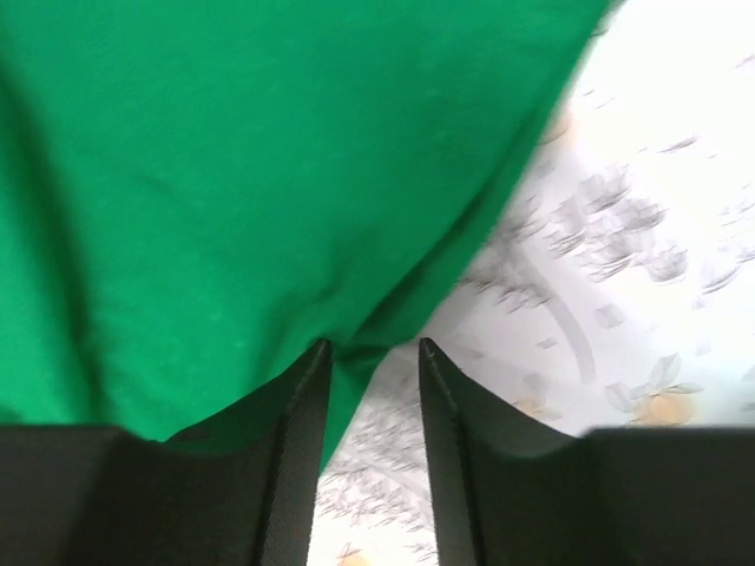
The sideways correction needed to align the end effector with the green cloth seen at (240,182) is 4.0 cm to the left.
Counting only the direction the gripper points, the green cloth is ahead of the jaw tips by 3.3 cm.
